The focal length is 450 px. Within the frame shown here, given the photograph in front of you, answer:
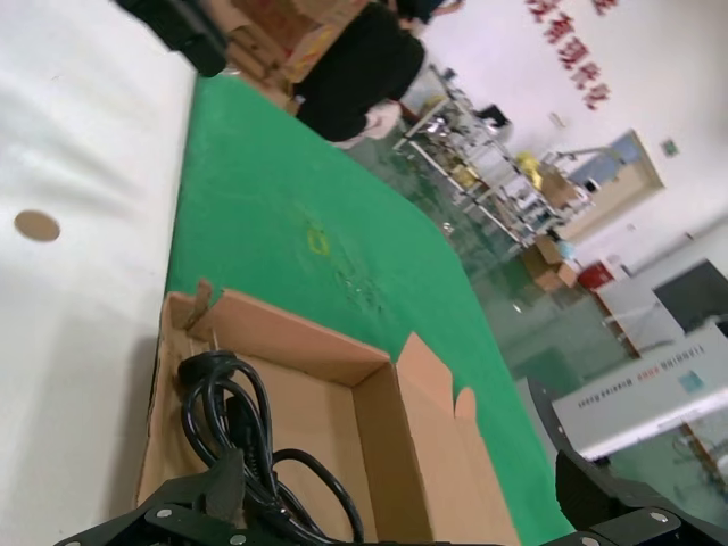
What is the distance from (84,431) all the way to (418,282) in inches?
20.41

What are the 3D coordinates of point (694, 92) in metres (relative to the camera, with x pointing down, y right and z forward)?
(-2.188, 3.919, 5.264)

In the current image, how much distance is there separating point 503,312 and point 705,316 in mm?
3786

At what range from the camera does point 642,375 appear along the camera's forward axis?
2080 mm

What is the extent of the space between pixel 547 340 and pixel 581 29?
3446 millimetres

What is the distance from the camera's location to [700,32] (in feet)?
15.983

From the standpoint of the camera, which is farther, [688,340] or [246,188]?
[688,340]

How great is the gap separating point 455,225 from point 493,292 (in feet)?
2.654

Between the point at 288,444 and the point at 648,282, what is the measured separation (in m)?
7.278

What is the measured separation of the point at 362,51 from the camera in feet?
5.617

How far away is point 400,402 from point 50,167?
335 millimetres

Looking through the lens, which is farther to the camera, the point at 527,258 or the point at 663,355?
the point at 527,258

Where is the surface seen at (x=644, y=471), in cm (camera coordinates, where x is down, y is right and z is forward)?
(166.2, 235.7, 373.7)

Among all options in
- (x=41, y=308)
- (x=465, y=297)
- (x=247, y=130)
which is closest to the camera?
(x=41, y=308)

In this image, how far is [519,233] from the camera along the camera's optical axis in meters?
5.530

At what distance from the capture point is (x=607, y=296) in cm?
665.1

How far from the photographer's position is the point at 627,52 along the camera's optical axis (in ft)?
16.374

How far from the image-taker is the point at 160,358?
10.10 inches

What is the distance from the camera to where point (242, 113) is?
0.609 m

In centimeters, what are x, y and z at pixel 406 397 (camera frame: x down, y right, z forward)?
(10.9, 3.6, 39.9)

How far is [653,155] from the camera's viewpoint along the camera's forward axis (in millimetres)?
5719

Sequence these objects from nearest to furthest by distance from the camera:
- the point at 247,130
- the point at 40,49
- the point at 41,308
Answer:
the point at 41,308 < the point at 40,49 < the point at 247,130

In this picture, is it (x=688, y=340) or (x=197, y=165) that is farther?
(x=688, y=340)
